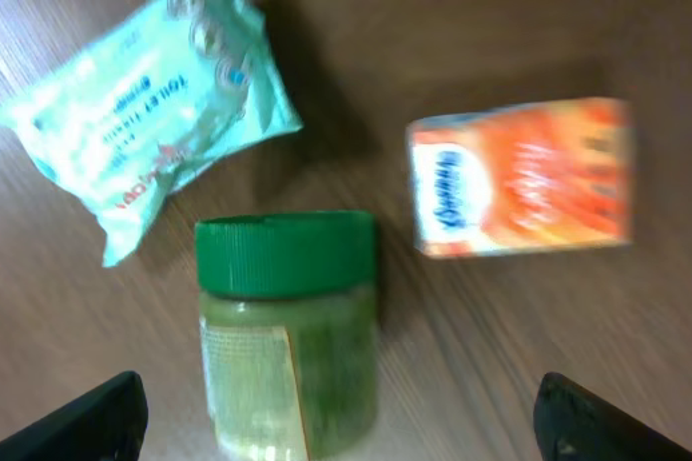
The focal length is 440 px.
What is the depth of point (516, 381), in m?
0.20
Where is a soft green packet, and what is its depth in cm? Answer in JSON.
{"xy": [164, 99], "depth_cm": 16.0}
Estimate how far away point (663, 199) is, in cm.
17.9
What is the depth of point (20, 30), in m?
0.21
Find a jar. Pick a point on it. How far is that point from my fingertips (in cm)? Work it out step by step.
Where the fingertips would meet: pixel (333, 398), depth ≈ 9.5 cm
Jar: pixel (286, 262), depth ≈ 13.3 cm
Forward = object depth − fingertip depth = 13.3 − 9.5 = 3.8 cm
Right of the fingertips ≈ -1.4 cm
Down from the fingertips ≈ -2.8 cm
Distance = √(forward² + right² + down²) = √(3.8² + (-1.4)² + (-2.8)²) = 4.9 cm
